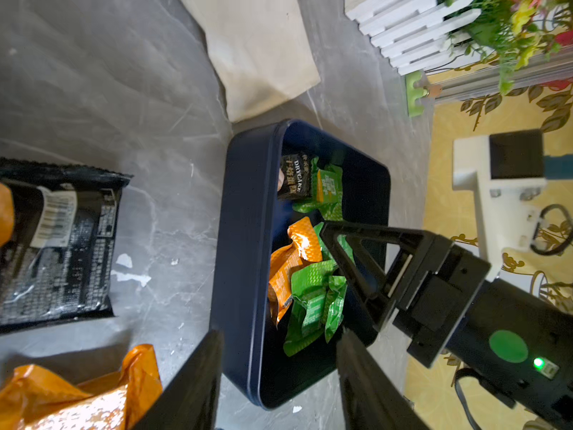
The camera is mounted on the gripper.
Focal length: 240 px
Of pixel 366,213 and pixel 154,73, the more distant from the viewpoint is pixel 366,213.
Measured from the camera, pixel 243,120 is 20 centimetres away.
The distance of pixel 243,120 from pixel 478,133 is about 65 centimetres.
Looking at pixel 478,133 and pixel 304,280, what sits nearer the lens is pixel 304,280.
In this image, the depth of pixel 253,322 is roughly 15 centimetres.
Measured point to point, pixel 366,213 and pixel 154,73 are 25 centimetres apart.
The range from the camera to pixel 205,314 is 18 centimetres.
